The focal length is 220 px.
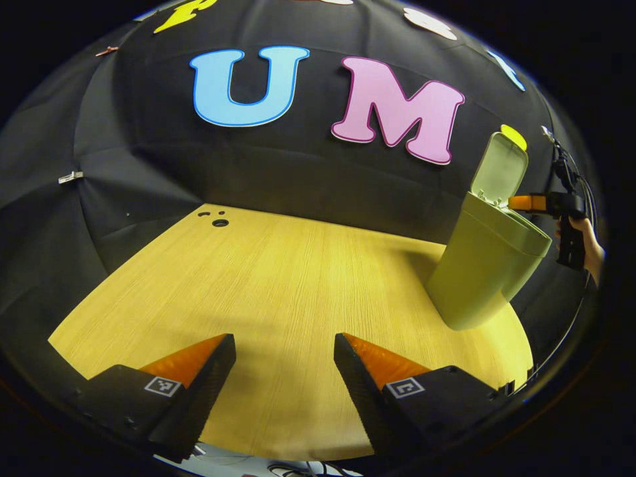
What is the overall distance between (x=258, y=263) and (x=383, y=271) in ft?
1.023

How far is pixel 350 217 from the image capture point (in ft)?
2.171

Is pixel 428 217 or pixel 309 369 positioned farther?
pixel 428 217

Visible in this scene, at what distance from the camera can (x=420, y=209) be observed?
0.620 meters

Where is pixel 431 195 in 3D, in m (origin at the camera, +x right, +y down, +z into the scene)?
(0.356, -0.149, 0.579)

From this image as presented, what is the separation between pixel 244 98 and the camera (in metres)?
0.414

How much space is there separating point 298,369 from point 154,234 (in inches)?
27.08

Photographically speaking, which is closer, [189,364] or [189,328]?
[189,364]

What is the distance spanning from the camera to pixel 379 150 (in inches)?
20.28

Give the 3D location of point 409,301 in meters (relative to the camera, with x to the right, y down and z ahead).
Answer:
(0.215, 0.159, 0.440)

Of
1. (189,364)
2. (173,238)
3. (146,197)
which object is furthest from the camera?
(146,197)

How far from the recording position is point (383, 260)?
0.575 m

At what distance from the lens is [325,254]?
0.545 m

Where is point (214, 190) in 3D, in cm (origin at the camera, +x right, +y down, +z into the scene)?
(-32.3, -17.9, 60.4)

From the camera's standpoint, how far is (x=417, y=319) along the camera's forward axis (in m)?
0.390

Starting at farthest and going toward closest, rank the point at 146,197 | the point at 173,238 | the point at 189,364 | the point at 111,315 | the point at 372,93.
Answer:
the point at 146,197, the point at 173,238, the point at 372,93, the point at 111,315, the point at 189,364

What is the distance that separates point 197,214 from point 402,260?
2.186 feet

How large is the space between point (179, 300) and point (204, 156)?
1.544ft

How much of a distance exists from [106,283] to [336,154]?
0.672 meters

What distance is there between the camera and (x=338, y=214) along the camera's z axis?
0.658 metres

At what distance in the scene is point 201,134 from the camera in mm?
473

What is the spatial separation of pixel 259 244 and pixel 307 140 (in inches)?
13.26

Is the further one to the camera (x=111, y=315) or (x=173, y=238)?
(x=173, y=238)
